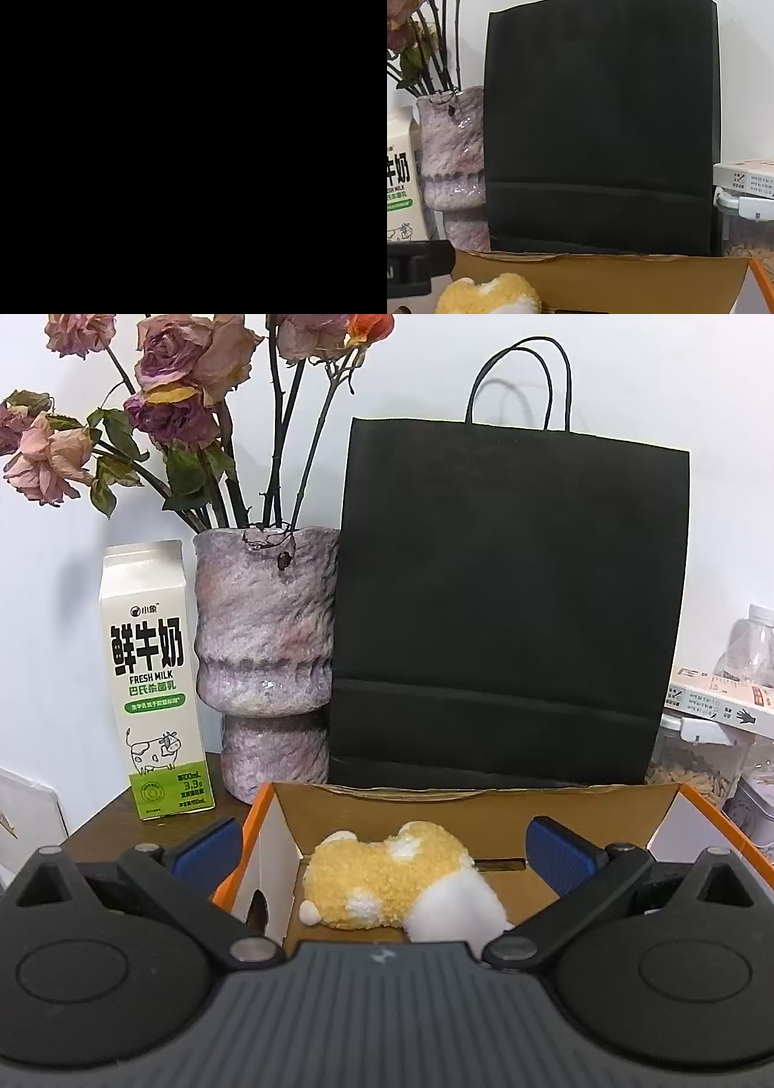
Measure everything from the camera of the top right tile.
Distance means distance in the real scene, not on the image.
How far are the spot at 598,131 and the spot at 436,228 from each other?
Around 28.6 centimeters

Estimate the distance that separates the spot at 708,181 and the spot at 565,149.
Around 13.9 centimeters

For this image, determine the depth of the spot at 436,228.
Around 45.7 centimeters

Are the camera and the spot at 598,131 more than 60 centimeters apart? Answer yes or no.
No

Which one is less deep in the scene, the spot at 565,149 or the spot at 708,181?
The spot at 708,181

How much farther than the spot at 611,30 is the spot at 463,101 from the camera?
Around 8.8 centimeters

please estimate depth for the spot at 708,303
Around 28.0 centimeters

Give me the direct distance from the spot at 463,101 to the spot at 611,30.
Around 19.0 centimeters

